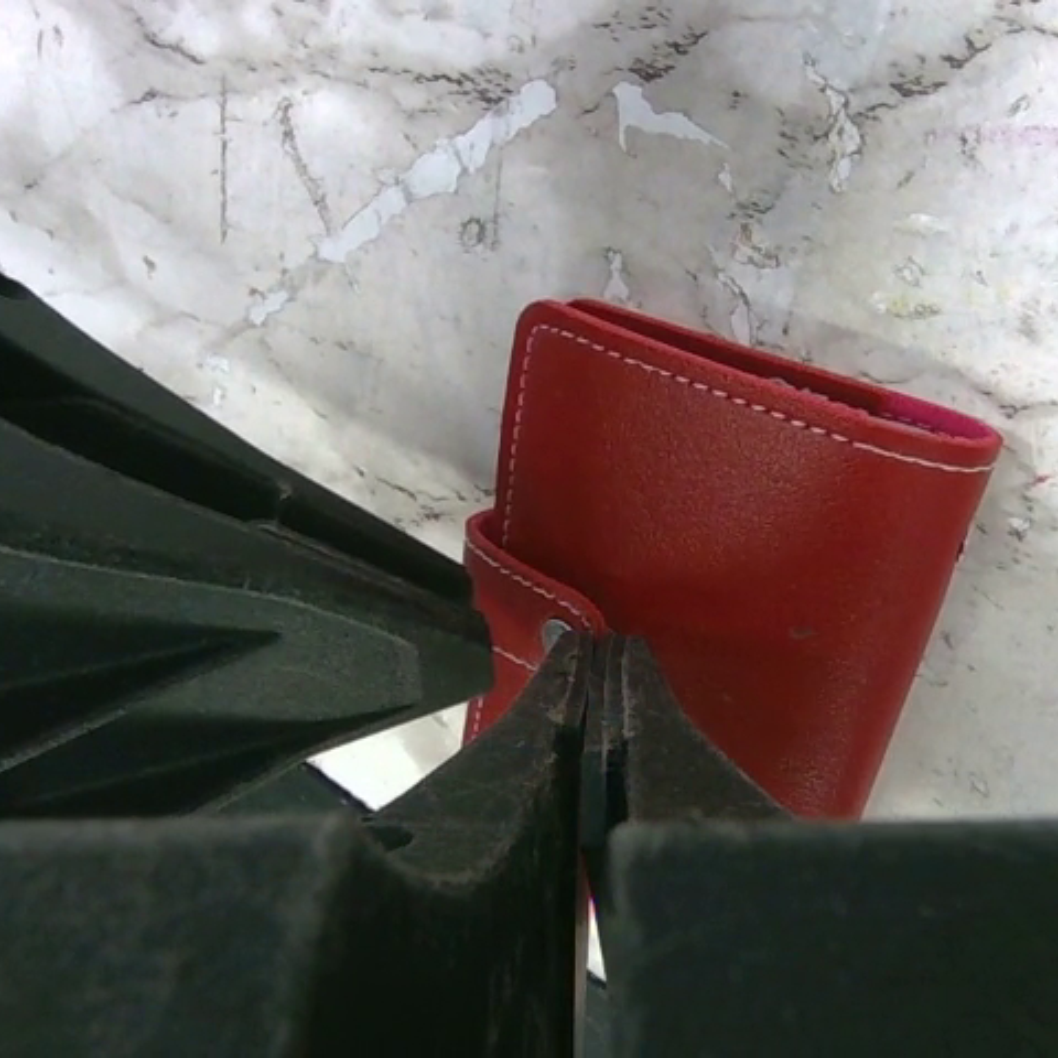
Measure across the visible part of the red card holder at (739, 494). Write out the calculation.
True span ≈ 7.3 cm
Opposite edges: (493, 509), (933, 622)
Span in the image = √((933 − 493)² + (622 − 509)²) = 454 px
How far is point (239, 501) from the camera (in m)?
0.13
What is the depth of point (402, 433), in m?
0.19
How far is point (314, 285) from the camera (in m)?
0.19
